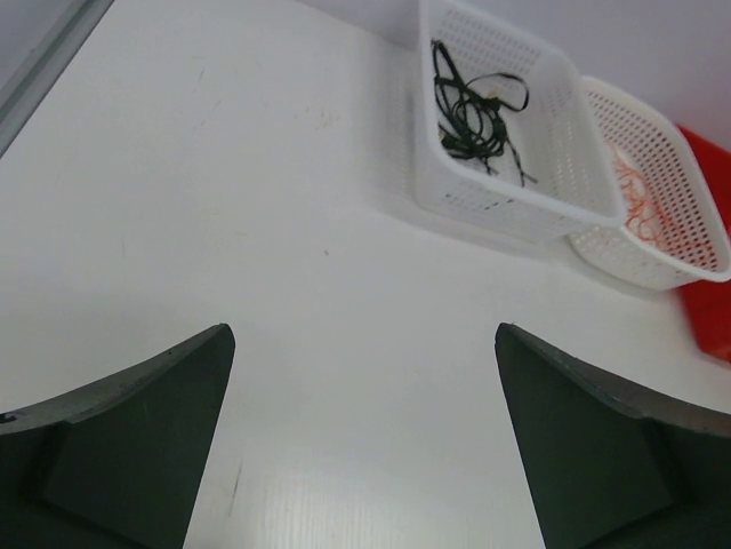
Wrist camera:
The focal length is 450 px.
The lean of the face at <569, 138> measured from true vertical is 11 deg.
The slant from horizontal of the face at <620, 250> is 70 deg.
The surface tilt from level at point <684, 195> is 80 deg.
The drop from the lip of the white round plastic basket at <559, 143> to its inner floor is 9.7 cm.
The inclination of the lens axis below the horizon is 53 deg.
